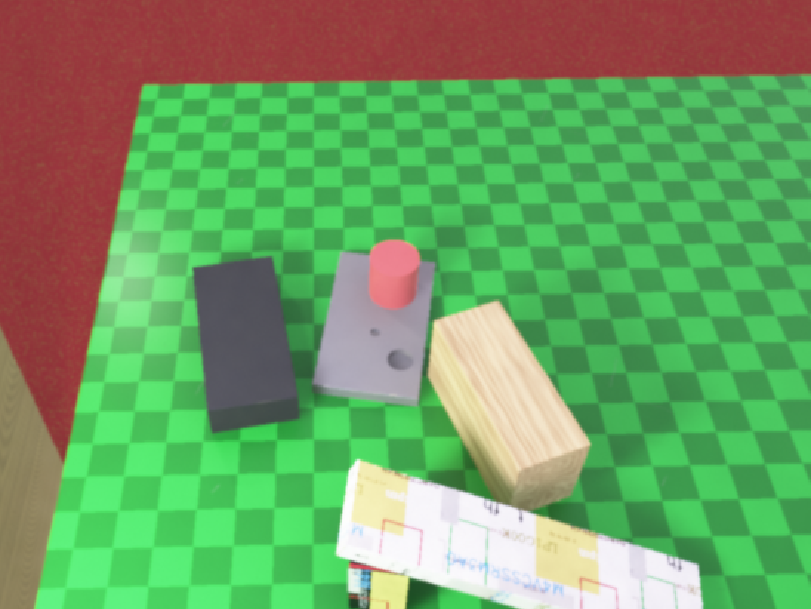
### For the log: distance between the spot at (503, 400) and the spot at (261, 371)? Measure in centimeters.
18.2

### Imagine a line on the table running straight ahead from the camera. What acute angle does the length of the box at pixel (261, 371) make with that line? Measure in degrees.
17

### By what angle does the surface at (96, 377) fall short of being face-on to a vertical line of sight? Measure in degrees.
0

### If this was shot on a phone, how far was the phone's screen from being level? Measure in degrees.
40

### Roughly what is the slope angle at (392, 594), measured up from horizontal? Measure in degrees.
90

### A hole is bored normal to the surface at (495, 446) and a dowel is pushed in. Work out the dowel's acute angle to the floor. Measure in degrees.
0

